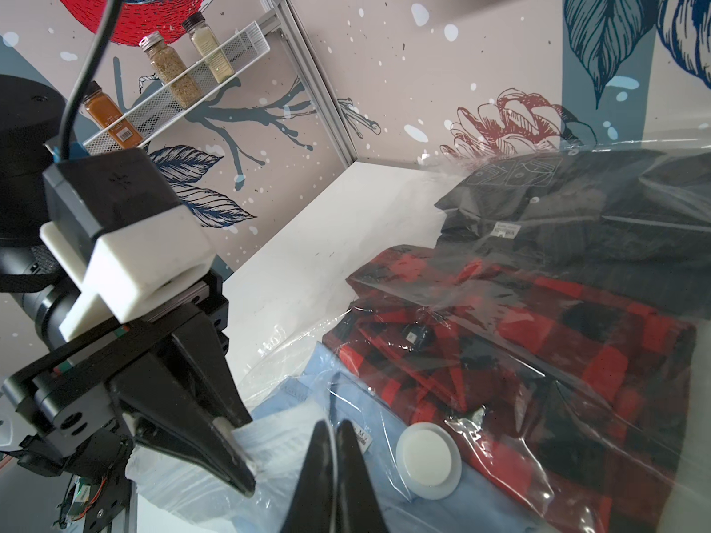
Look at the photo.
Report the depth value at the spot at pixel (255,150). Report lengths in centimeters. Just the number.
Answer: 73.6
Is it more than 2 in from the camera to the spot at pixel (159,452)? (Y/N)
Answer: Y
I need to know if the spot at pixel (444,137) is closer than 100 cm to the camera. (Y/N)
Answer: Y
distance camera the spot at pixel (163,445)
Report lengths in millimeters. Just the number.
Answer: 141
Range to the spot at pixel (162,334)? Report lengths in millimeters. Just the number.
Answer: 137
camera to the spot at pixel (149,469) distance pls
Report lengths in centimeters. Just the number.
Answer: 14.6
